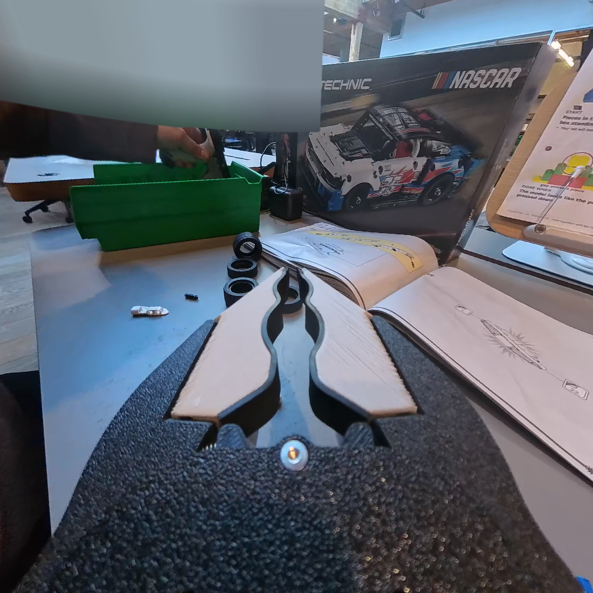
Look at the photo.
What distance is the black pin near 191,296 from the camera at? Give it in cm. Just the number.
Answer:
31.0
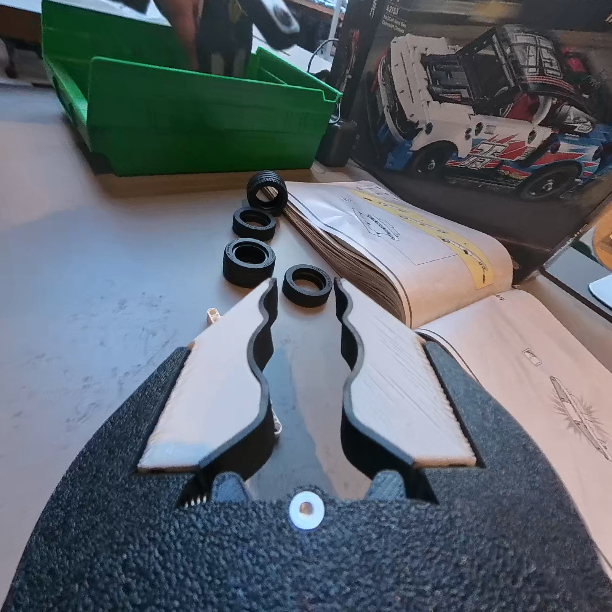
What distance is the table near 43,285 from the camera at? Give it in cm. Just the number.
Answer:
21.5
